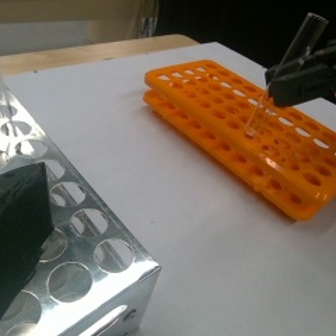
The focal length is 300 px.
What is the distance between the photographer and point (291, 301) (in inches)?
9.07

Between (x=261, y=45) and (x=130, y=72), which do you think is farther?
(x=261, y=45)

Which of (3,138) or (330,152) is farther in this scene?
(330,152)

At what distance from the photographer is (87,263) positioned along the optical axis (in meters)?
0.14

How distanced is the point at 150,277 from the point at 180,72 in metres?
0.30

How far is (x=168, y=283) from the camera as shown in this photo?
222 millimetres

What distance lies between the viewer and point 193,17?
4.668 feet

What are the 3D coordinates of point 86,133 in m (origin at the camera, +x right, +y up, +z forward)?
(-0.090, 0.038, 0.334)

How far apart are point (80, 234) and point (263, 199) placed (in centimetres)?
21.1

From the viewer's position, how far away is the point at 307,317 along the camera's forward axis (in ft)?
0.73

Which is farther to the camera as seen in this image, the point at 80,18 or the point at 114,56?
the point at 80,18

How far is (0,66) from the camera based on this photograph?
0.45 m

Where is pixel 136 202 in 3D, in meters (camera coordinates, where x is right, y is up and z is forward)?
(-0.028, -0.031, 0.274)

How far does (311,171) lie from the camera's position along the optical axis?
0.28 m

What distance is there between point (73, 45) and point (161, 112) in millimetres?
2046

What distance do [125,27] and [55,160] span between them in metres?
1.88

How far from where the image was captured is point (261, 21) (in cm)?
120.0
